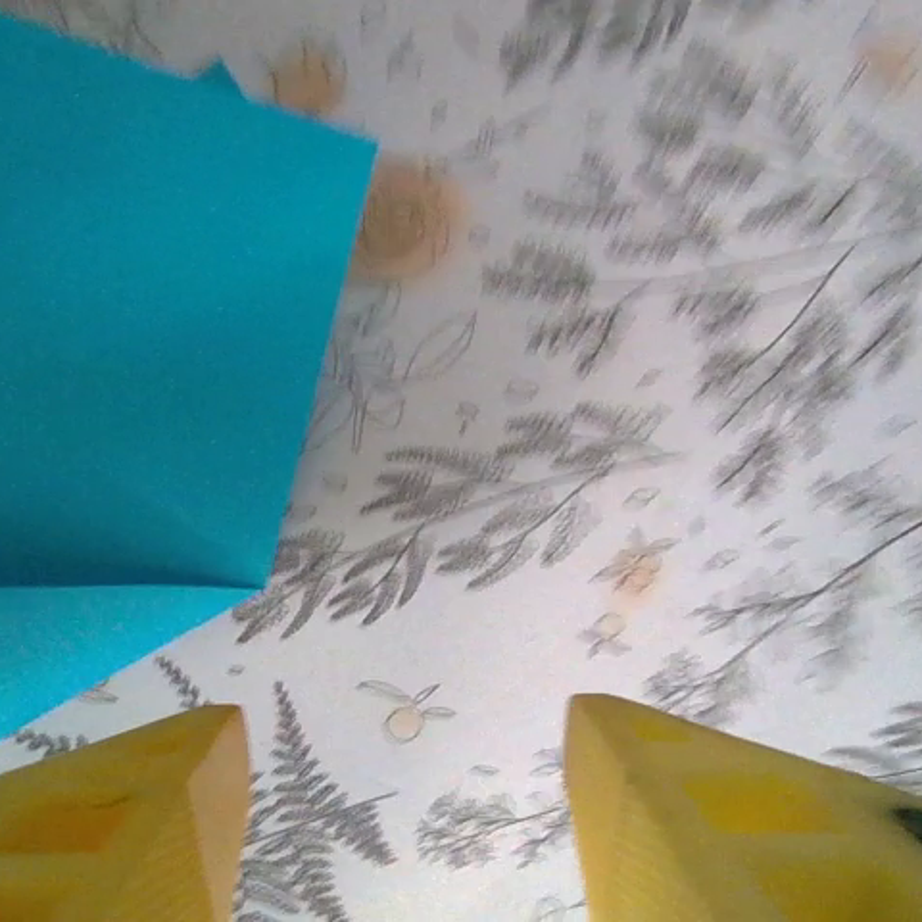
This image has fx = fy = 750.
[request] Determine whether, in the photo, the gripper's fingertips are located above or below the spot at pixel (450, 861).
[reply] In the photo, the gripper's fingertips are above the spot at pixel (450, 861).
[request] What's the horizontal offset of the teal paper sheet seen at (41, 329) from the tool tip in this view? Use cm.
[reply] For the teal paper sheet seen at (41, 329): 6.9 centimeters left.
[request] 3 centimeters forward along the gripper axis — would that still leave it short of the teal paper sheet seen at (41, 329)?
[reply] yes
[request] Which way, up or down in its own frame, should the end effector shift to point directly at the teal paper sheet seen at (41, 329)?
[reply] In the tool frame, the vertical direction toward the teal paper sheet seen at (41, 329) is up.
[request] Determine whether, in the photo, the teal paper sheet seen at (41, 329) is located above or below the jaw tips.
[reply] The teal paper sheet seen at (41, 329) appears above the jaw tips in the photo.
